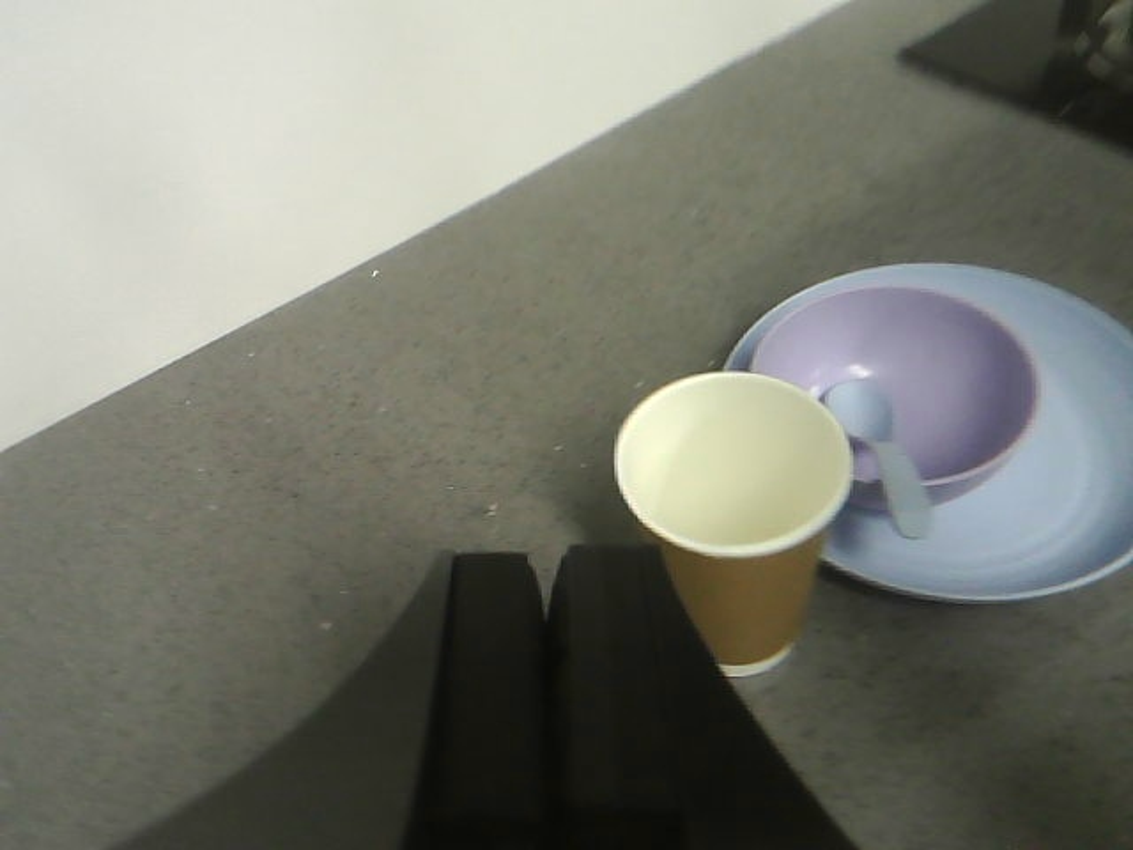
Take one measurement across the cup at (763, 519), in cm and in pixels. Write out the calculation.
Physical size: about 10.5 cm
Edges: (684, 377), (808, 599)
Size in the image = sqrt((808 - 684)^2 + (599 - 377)^2) = 254 px
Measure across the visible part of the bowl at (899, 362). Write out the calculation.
Physical size: about 12.8 cm
Edges: (814, 301), (1016, 447)
Size in the image = sqrt((1016 - 814)^2 + (447 - 301)^2) = 249 px
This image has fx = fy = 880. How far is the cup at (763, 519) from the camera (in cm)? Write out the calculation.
Distance = focal length * physical size / size in the image = 880 * 10.5 / 254 = 36.4 cm
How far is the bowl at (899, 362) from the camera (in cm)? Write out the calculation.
Distance = focal length * physical size / size in the image = 880 * 12.8 / 249 = 45.2 cm
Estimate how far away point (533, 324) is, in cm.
59.8
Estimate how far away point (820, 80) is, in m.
0.729
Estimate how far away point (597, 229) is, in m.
0.654
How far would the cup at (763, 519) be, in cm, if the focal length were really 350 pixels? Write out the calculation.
Distance = focal length * physical size / size in the image = 350 * 10.5 / 254 = 14.5 cm
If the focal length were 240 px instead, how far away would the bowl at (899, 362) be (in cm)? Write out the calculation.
Distance = focal length * physical size / size in the image = 240 * 12.8 / 249 = 12.3 cm
